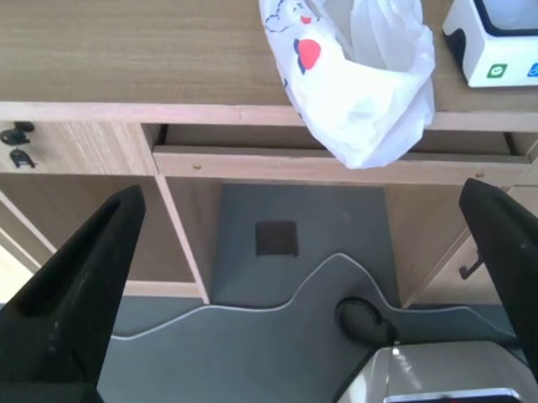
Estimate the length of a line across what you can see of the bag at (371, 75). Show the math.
Actual size ≈ 13.7 cm
Endpoints: (280, 75), (429, 75)
Size in the image = 429 − 280 = 149 px
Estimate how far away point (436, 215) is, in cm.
81.7
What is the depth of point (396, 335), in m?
0.990
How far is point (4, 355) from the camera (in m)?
0.074
